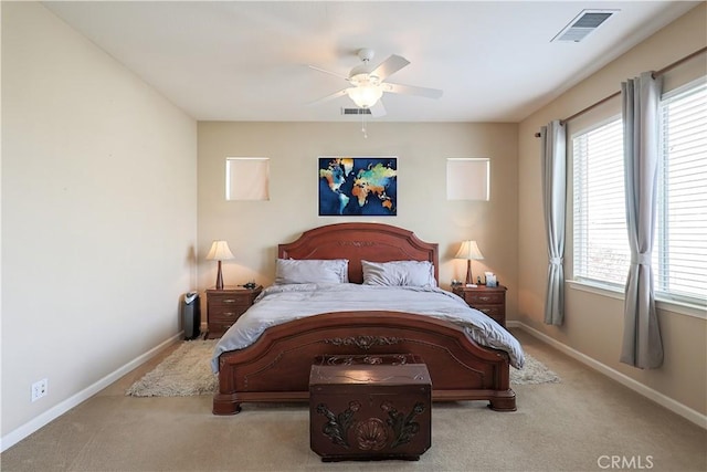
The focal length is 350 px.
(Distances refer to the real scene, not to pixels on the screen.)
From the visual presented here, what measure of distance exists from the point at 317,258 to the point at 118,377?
7.85ft

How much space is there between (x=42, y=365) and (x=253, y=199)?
2884mm

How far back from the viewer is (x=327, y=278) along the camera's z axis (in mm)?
4180

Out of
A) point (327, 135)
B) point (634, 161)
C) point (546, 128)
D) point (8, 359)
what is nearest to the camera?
point (8, 359)

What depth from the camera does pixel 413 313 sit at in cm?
266

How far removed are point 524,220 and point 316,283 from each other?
2856mm

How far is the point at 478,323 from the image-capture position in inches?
100

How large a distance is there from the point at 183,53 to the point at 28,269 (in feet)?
6.48

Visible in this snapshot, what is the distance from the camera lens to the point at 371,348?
99.7 inches

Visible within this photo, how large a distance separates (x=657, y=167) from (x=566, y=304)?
1714 millimetres

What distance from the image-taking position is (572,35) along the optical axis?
8.75 ft

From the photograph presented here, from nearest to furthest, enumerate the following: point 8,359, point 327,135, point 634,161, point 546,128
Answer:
point 8,359 < point 634,161 < point 546,128 < point 327,135

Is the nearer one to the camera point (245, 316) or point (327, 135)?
point (245, 316)

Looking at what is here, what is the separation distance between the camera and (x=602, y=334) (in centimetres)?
321

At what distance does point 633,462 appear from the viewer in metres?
1.99

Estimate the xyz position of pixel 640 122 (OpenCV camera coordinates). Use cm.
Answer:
(215, -85, 263)

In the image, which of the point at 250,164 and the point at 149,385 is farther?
the point at 250,164

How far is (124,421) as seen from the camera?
242 centimetres

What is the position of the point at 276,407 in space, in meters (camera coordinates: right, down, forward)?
(-0.57, 1.26, 2.59)

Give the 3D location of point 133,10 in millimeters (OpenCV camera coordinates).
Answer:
(-1489, -1523, 2375)

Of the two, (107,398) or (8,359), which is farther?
(107,398)

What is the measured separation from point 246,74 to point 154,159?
1.38 metres

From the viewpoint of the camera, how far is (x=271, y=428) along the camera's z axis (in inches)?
91.5
